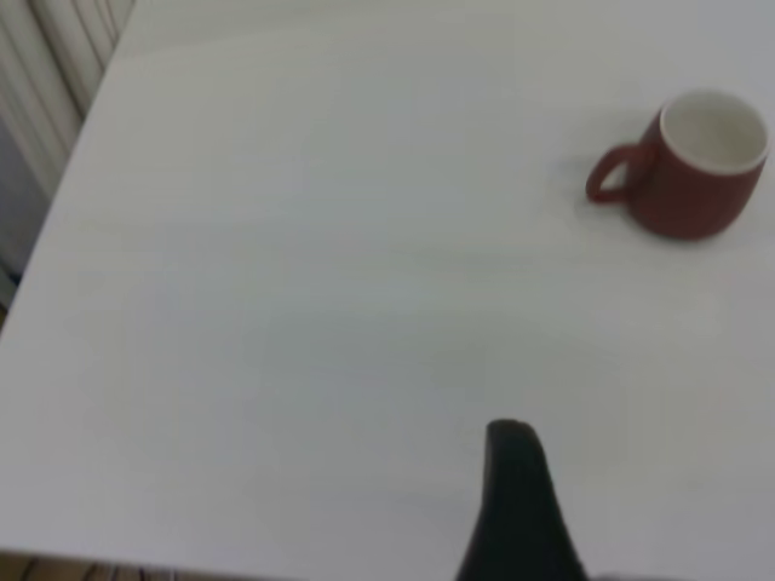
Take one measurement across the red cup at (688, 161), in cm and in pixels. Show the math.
True size ≈ 8.5 cm
Edges: (642, 138), (751, 192)
Size in the image = √((751 − 642)² + (192 − 138)²) = 122 px
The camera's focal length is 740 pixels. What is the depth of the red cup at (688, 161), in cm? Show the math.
Distance from the camera = focal length × true size ÷ size in the image = 740 × 8.5 ÷ 122 = 51.6 cm
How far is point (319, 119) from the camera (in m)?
0.65
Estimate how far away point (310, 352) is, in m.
0.55
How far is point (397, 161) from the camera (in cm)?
62.6
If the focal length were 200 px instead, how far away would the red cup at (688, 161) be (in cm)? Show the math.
Distance from the camera = focal length × true size ÷ size in the image = 200 × 8.5 ÷ 122 = 13.9 cm
